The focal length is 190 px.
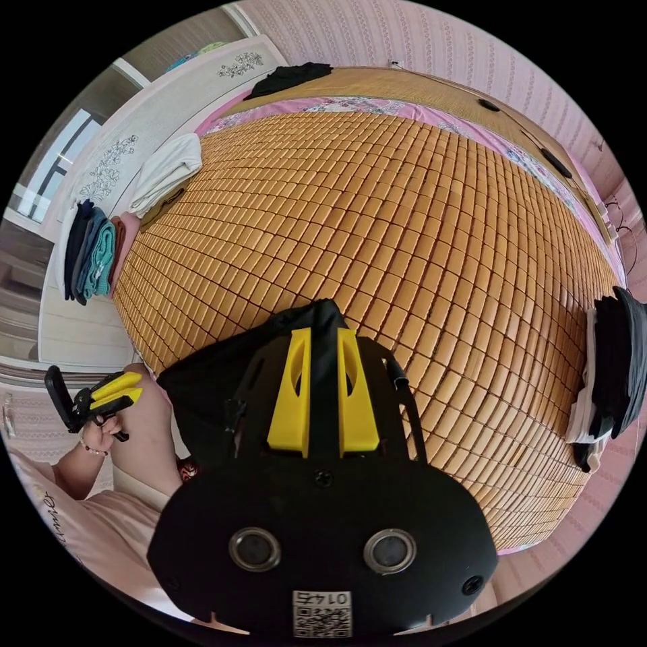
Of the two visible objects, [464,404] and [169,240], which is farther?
[169,240]

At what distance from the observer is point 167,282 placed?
366 mm

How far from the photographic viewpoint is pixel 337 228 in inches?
11.52

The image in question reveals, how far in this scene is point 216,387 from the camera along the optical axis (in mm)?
292

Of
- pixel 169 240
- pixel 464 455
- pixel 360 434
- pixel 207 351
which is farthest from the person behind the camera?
pixel 169 240

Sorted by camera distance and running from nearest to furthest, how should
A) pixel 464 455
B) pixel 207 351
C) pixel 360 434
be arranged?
1. pixel 360 434
2. pixel 464 455
3. pixel 207 351

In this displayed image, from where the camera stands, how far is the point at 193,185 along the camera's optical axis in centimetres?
42.1

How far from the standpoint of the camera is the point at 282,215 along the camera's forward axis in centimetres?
32.3

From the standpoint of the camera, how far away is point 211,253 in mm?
341

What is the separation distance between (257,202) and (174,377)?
1.338 ft

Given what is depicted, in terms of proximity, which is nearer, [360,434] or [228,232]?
[360,434]

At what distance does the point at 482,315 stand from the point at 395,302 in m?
0.14

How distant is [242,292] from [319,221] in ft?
0.60

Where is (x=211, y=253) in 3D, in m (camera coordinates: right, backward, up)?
(-0.244, -0.342, 0.168)

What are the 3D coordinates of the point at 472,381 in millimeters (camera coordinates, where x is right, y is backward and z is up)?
(203, -214, -69)

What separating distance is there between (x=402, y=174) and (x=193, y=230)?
1.633 ft

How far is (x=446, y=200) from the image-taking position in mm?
252

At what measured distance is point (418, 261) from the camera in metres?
0.25

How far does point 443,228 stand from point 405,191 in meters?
0.10

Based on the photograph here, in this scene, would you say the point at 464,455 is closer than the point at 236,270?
Yes

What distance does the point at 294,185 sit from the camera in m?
0.33

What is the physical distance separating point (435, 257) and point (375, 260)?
9.3cm

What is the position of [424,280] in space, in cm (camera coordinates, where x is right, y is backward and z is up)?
(14.2, -24.9, 7.5)
